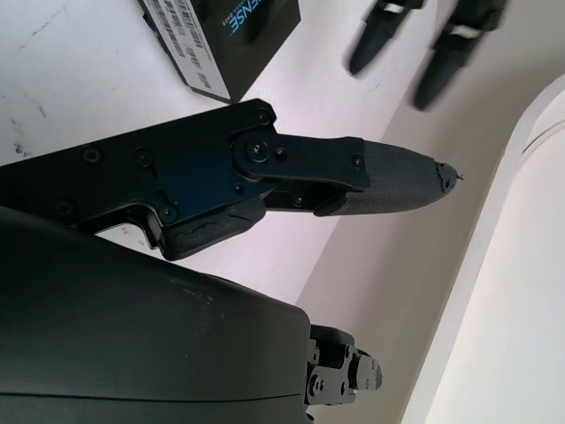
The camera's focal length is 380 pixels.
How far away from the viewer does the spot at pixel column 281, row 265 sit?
About 59.8 centimetres.
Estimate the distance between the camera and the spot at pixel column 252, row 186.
About 8.8 centimetres from the camera.
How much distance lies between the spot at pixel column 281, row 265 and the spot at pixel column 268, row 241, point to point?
Around 9.0 centimetres, point to point.
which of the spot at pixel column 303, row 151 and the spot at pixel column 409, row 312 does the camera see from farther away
The spot at pixel column 409, row 312 sits farther back.
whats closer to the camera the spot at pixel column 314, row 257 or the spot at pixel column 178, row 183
Should be the spot at pixel column 178, row 183.
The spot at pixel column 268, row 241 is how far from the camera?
The spot at pixel column 268, row 241 sits about 52.1 centimetres away.
